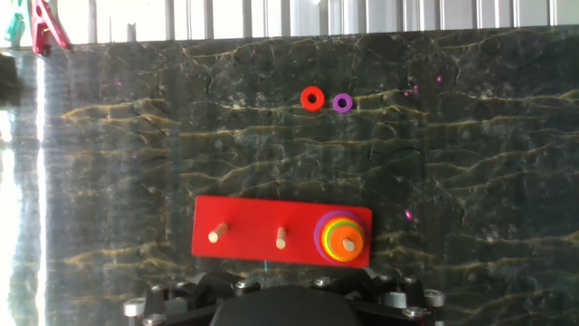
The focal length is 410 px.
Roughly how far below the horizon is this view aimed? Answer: 89 degrees
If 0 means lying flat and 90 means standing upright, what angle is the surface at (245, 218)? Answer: 1 degree
